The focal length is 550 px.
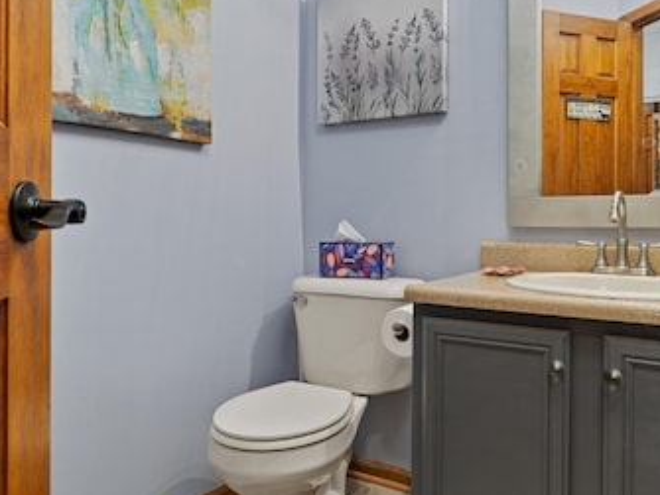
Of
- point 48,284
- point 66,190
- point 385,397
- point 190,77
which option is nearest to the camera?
point 48,284

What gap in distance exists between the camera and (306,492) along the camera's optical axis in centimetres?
160

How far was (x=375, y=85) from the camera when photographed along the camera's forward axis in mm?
2017

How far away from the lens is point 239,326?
6.61 ft

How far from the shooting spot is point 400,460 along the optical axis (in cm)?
204

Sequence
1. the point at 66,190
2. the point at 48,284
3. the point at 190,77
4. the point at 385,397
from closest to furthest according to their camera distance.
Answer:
the point at 48,284
the point at 66,190
the point at 190,77
the point at 385,397

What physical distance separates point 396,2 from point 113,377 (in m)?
1.55

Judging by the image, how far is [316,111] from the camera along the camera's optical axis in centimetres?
221

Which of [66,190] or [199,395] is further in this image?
[199,395]

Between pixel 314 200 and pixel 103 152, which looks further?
pixel 314 200

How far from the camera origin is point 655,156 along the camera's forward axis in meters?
1.54

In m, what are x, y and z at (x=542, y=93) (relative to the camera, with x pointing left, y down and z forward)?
(-0.68, -0.49, 1.69)

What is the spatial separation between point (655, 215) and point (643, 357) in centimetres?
62

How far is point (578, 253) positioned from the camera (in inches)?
64.2

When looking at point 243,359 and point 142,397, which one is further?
point 243,359

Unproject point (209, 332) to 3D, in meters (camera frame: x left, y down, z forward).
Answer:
(0.40, 0.28, 1.91)

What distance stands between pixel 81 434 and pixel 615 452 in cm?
131

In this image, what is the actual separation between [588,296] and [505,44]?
98cm

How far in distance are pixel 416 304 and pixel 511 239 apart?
571mm

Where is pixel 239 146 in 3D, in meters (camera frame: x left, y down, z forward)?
(0.32, -0.36, 1.99)

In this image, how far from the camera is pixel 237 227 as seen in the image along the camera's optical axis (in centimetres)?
200

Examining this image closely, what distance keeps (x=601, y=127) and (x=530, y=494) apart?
3.54 feet

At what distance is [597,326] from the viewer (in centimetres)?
115
